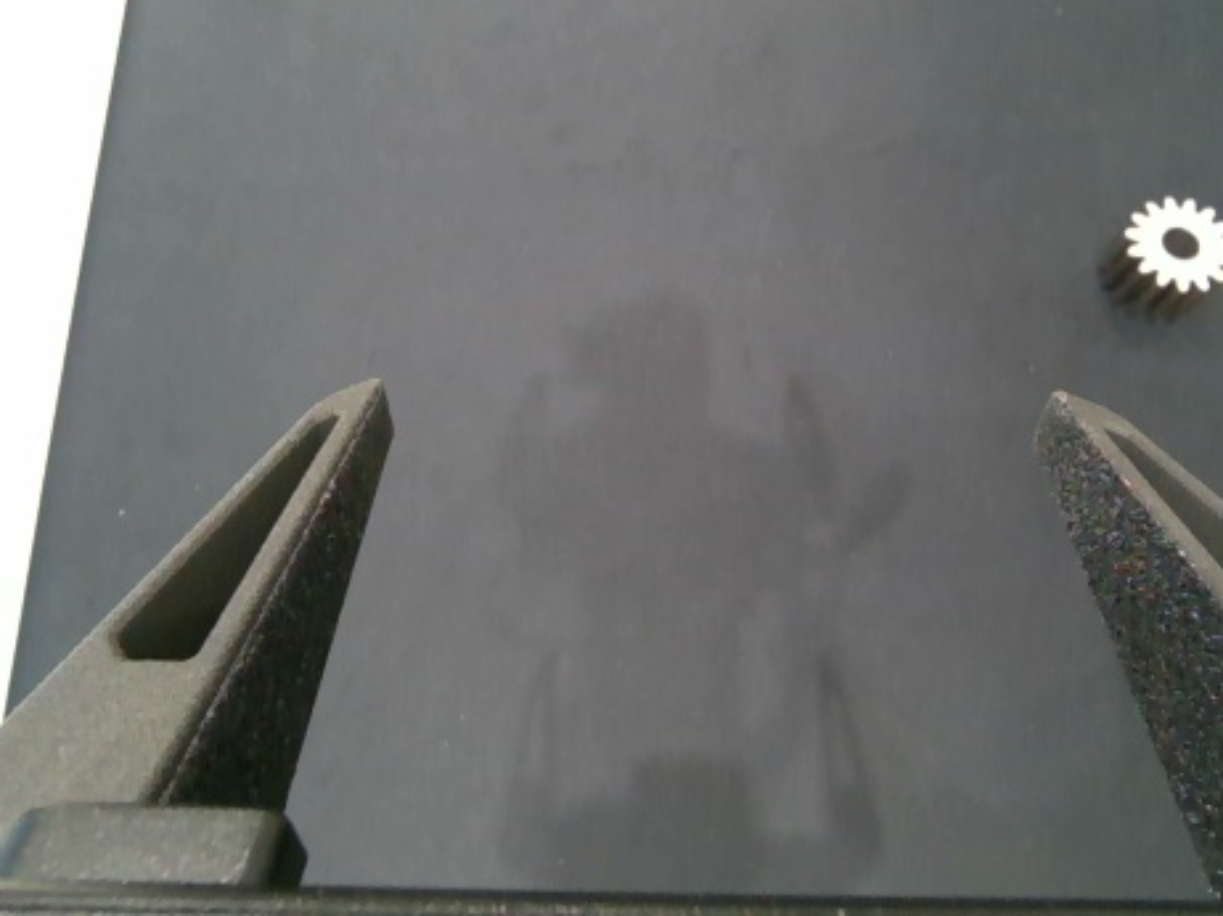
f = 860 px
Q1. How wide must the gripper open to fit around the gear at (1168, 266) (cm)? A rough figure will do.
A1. 4 cm

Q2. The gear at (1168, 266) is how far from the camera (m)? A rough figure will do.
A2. 0.34 m

